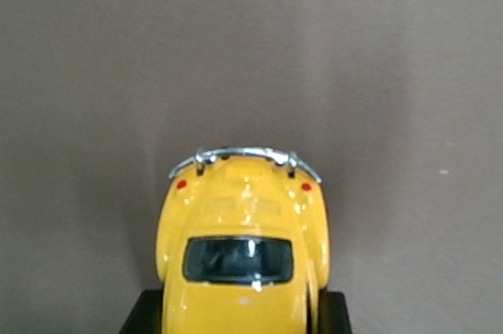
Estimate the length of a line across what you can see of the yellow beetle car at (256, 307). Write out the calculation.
Actual size ≈ 3.8 cm
Edges: (163, 307), (317, 307)
Size in pixels = 317 - 163 = 154 px
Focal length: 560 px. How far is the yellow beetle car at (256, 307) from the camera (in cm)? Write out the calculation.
Depth = focal length · actual size / size in pixels = 560 · 3.8 / 154 = 13.8 cm
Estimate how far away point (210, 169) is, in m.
0.150
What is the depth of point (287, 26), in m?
0.162
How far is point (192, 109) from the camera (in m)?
0.165
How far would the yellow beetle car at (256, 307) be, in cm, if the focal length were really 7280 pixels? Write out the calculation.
Depth = focal length · actual size / size in pixels = 7280 · 3.8 / 154 = 179.6 cm
